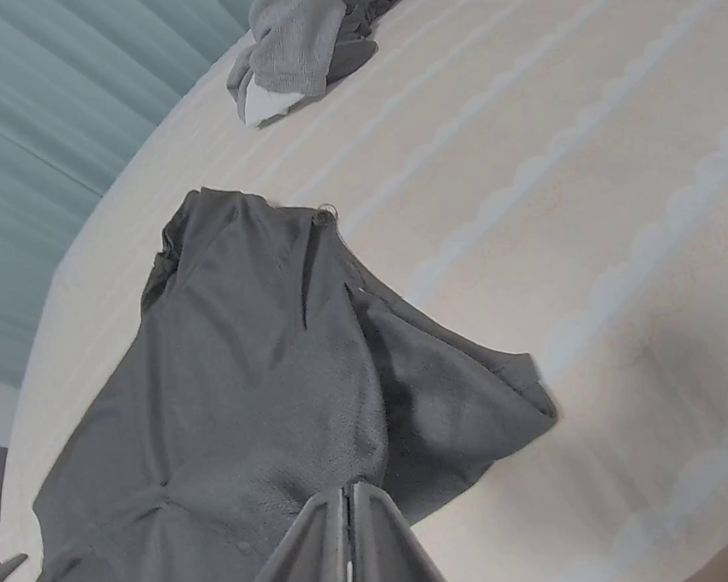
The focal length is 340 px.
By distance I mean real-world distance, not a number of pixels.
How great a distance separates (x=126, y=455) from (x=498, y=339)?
335mm

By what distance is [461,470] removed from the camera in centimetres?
12.8

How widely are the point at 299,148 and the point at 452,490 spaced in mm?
320

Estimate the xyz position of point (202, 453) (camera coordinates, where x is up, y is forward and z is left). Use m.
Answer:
(-0.112, 0.207, 0.111)

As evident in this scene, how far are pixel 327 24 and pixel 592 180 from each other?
33.1 centimetres

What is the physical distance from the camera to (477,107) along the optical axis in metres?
0.228

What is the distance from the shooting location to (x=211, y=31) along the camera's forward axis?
1163mm

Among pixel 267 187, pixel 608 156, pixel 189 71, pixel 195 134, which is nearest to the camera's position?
pixel 608 156

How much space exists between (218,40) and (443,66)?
4.691 feet

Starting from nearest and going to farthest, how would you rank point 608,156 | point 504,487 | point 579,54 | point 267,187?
1. point 504,487
2. point 608,156
3. point 579,54
4. point 267,187

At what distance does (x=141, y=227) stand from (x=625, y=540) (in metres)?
0.696

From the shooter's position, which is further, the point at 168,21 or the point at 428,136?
the point at 168,21

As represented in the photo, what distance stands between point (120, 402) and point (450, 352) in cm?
35.1

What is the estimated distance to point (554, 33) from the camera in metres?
0.223

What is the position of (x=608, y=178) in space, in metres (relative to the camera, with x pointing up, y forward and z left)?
(0.059, 0.155, -0.127)

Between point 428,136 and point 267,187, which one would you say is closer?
point 428,136

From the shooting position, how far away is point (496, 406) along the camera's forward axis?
0.128 m

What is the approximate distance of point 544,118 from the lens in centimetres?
19.3

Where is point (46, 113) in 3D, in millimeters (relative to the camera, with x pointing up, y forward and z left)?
(769, 999, 1297)

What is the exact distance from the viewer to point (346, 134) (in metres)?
0.299

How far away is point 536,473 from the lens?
0.116 metres

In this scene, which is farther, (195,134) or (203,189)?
(195,134)

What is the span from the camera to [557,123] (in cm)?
18.7
